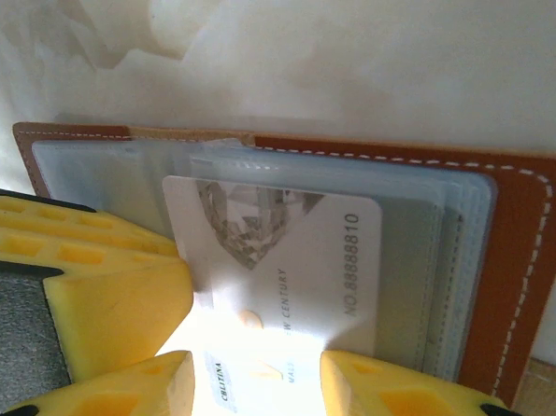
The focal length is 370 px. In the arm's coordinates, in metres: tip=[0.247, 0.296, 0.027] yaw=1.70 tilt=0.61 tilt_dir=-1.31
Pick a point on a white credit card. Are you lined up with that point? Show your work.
White credit card: at (282, 261)
Spot straight below the gripper: (275, 347)
Gap right in the picture ≈ 0.001 m
Gap up in the picture ≈ 0.028 m
Picture right, in the arm's axes = (cos(yaw), sin(yaw)) = (cos(1.70), sin(1.70)) = (-0.129, 0.992)
Picture up, in the arm's axes = (-sin(yaw), cos(yaw)) = (-0.992, -0.129)
Move = gap right × picture right + gap up × picture up = 0.001 × (-0.129, 0.992) + 0.028 × (-0.992, -0.129) = (-0.028, -0.003) m
Goal = tip + move = (0.247, 0.296) + (-0.028, -0.003) = (0.219, 0.293) m
Length of the move = √((-0.028)² + (-0.003)²) = 0.028 m
Lined up (within 0.02 m)? 0.028 ≥ 0.02, so no
